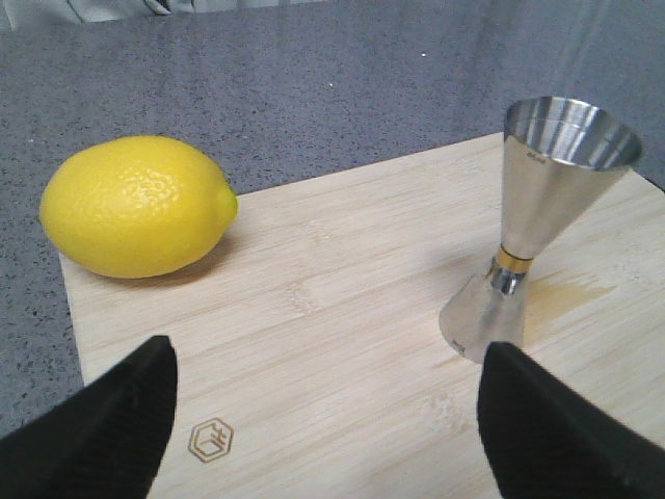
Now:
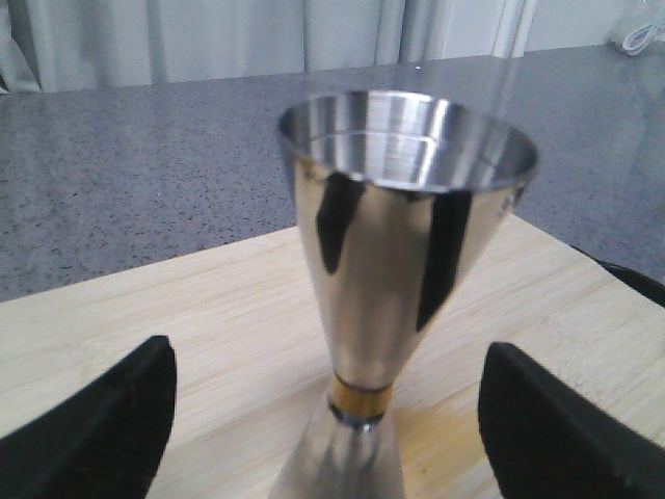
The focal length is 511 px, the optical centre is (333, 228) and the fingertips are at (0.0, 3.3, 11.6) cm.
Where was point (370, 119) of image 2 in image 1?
[551, 112]
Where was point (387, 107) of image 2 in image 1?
[561, 106]
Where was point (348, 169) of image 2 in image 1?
[533, 140]
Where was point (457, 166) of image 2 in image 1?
[596, 146]
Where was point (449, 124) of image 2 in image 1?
[596, 121]
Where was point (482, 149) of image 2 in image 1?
[613, 139]
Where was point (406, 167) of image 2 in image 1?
[565, 141]
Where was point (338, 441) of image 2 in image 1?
[496, 285]
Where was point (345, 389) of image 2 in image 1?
[507, 256]
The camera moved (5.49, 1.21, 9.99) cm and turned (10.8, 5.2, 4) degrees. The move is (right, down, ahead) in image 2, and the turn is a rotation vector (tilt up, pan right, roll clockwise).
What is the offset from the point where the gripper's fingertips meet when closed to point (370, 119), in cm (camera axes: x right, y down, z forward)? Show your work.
Same point in image 1: (551, 112)
Lens distortion: small
Corrected for the turn = (551, 112) rotated by (-10.8, -5.2, -4) degrees = (488, 200)
Parallax in x = 488 - 370 = 118 px
Pixels from centre = 488 - 333 = 155 px
Depth = (focal length * move right - pixels from centre * move ahead) / parallax = (511 * 5.49 - 155 * 9.99) / 118 = (2805.39 - 1548.45) / 118 = 1256.94 / 118 = 10.7 cm
Right of the camera = (x - centre x) * depth / focal length = (370 - 333) * 10.7 / 511 = 0.8 cm
Down from the camera = (y - centre y) * depth / focal length = (119 - 228) * 10.7 / 511 = -2.3 cm
Offset = (right, down, depth) - fingertips = (0.8, -2.3, 10.7) - (0.0, 3.3, 11.6) = (0.8, -5.6, -0.9) cm
Between the fingers? no
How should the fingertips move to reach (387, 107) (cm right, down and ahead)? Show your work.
Same point in image 1: (561, 106)
Lens distortion: small
Corrected for the turn = (561, 106) rotated by (-10.8, -5.2, -4) degrees = (497, 194)
Parallax in x = 497 - 387 = 110 px
Pixels from centre = 497 - 333 = 164 px
Depth = (focal length * move right - pixels from centre * move ahead) / parallax = (511 * 5.49 - 164 * 9.99) / 110 = (2805.39 - 1638.36) / 110 = 1167.03 / 110 = 10.6 cm
Right of the camera = (x - centre x) * depth / focal length = (387 - 333) * 10.6 / 511 = 1.1 cm
Down from the camera = (y - centre y) * depth / focal length = (107 - 228) * 10.6 / 511 = -2.5 cm
Offset = (right, down, depth) - fingertips = (1.1, -2.5, 10.6) - (0.0, 3.3, 11.6) = (1.1, -5.8, -1.0) cm
Between the fingers? no
